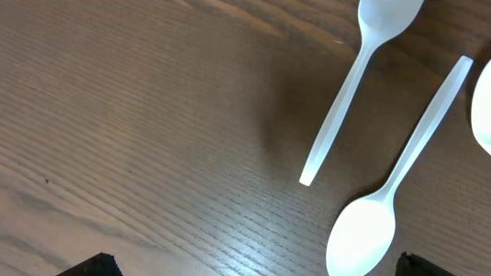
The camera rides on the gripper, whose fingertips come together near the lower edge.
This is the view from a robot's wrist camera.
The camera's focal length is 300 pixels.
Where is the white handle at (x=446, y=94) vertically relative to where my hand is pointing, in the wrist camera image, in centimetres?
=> Up by 2.9 cm.
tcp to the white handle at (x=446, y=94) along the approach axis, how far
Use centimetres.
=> 12.4 cm.
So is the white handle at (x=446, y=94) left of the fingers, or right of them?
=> Right.
